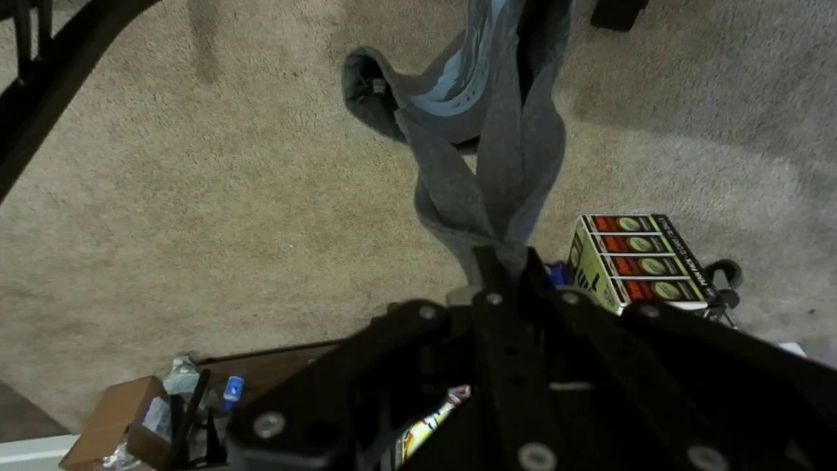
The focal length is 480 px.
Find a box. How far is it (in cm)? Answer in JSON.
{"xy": [632, 260], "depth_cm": 110.2}
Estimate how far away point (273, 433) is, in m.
0.082
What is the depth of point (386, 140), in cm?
109.5
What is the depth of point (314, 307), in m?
1.450
